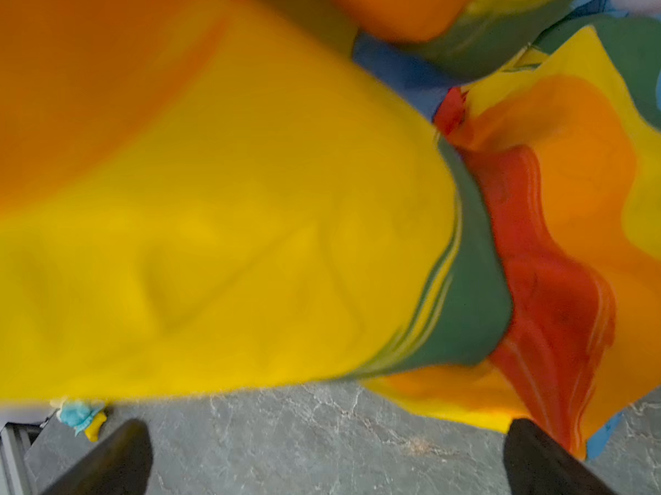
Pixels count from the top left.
From the lens, the point at (365, 474) is about 31.1 cm away.
Relative to the camera, the point at (406, 493) sits at a depth of 29.3 cm.
The distance between the lens and the point at (131, 412) is 44.8 cm.
When the point at (499, 472) and the point at (211, 443) are compared by camera distance, the farther is the point at (211, 443).
The 3D distance between the point at (406, 493) and the point at (131, 412) comes to 33.4 cm.
The range from the camera to the point at (255, 459) is 35.7 cm.
